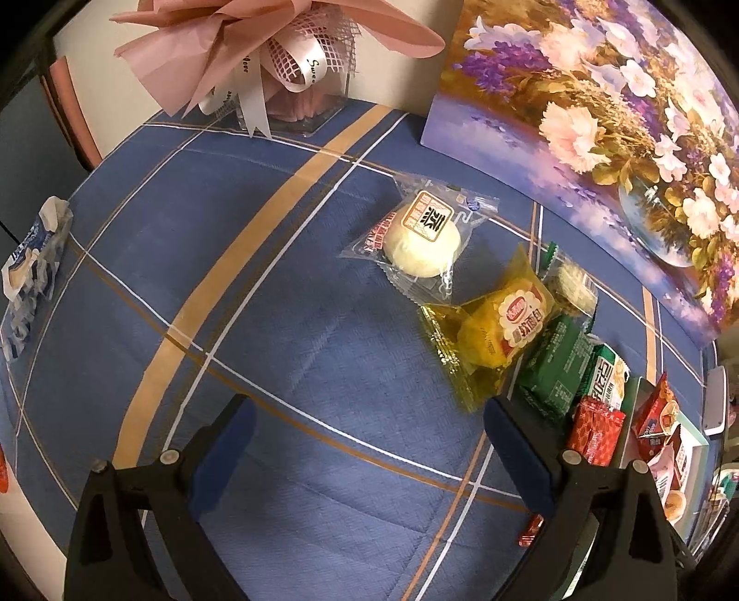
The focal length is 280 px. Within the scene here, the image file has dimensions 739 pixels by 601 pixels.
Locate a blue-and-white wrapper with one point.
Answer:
(33, 273)

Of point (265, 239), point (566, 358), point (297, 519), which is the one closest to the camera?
point (297, 519)

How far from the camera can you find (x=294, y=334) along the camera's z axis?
0.609 ft

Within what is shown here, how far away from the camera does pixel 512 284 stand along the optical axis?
168mm

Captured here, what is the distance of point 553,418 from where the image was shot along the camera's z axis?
0.163m

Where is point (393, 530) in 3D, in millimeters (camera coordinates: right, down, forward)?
(16, 135, 141)

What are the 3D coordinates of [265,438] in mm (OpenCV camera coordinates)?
(-64, 76, 158)

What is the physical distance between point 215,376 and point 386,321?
0.125 metres

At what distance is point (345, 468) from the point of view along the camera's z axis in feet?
0.511

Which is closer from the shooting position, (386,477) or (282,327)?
(386,477)

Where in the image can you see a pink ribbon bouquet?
[277, 51]

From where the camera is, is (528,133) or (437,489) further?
(528,133)

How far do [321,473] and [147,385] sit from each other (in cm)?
14.2

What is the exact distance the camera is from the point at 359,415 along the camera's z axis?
0.170 m

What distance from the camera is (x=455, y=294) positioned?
208 mm

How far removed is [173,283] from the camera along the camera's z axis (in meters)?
0.191

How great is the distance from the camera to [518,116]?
0.669ft

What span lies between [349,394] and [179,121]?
18.64 inches

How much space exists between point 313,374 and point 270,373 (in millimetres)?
28
